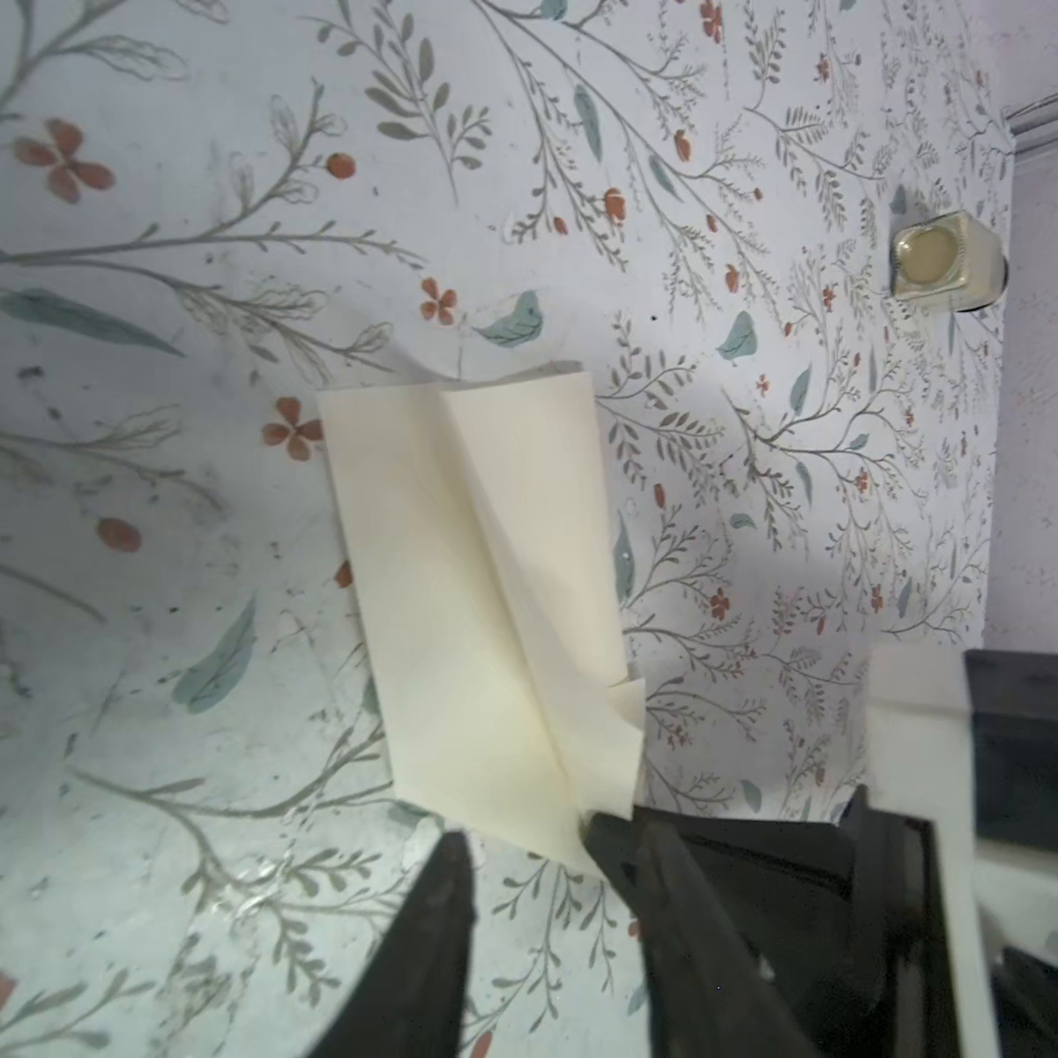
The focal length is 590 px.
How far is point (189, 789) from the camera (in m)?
0.133
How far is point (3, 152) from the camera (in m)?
0.111
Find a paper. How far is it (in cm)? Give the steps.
Position in the image: (468, 475)
Opposite edges: (453, 390), (531, 850)
Apparent size = sqrt((531 - 453)**2 + (850 - 390)**2) = 467 px
True size ~ 14.2 cm
Depth = focal length * true size / apparent size = 590 * 14.2 / 467 = 17.9 cm
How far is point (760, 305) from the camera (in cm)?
28.6
